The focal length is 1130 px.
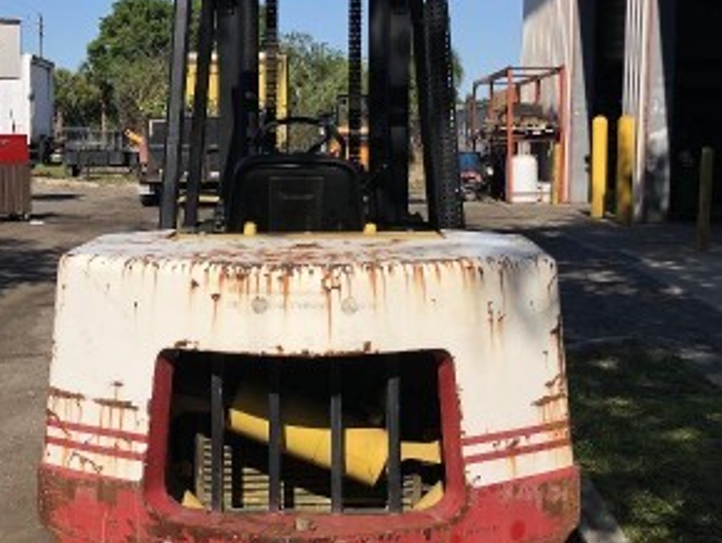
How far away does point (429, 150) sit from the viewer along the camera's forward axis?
462 centimetres

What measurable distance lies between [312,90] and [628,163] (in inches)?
1233

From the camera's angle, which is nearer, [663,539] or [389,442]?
[389,442]

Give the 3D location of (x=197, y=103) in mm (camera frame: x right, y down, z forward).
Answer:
(-694, -714, 4732)

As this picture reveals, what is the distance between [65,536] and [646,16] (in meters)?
18.0

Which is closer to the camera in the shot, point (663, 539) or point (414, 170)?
point (663, 539)

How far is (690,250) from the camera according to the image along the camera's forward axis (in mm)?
15361

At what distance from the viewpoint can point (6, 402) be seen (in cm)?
735

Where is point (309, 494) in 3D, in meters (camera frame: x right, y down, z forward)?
(-0.16, 0.67, 3.42)

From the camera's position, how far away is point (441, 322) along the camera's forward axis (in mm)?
3059

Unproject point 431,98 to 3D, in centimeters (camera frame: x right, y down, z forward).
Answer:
(29, -71, 465)

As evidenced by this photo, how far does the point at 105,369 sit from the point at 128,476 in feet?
0.99

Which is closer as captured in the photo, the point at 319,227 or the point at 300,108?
the point at 319,227

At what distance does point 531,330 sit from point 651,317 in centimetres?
742

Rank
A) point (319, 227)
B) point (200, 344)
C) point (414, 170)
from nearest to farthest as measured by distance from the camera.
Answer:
1. point (200, 344)
2. point (319, 227)
3. point (414, 170)

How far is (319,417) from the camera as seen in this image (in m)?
3.31

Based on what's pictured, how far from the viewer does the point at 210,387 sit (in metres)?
3.25

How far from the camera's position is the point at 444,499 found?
10.1 feet

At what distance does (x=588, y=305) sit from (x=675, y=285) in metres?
1.68

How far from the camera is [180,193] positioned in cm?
496

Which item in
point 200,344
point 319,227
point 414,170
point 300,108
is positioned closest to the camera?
point 200,344

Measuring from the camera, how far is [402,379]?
3.25 m

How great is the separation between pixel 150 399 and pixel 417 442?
79cm
